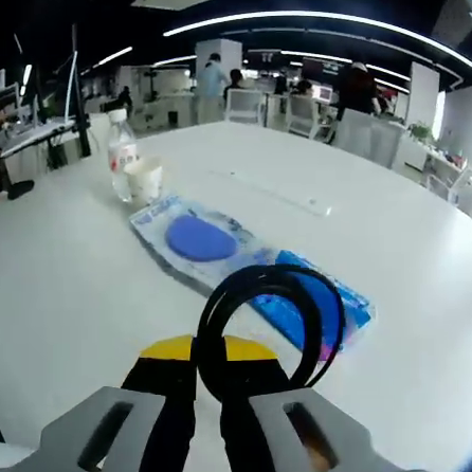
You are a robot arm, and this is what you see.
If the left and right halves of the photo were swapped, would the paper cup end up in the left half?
no
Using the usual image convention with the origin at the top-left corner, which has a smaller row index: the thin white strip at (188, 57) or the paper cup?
the thin white strip
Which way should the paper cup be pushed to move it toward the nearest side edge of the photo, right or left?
left
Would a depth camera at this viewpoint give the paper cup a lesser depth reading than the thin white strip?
yes
